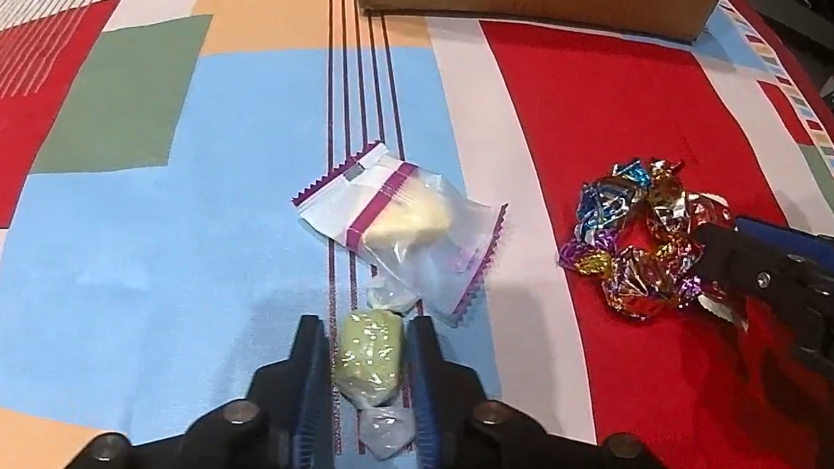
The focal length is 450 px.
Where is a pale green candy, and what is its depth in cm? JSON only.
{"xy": [368, 366], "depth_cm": 11.6}
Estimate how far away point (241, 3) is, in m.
0.220
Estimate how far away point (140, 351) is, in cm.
12.2
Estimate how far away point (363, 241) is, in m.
0.137
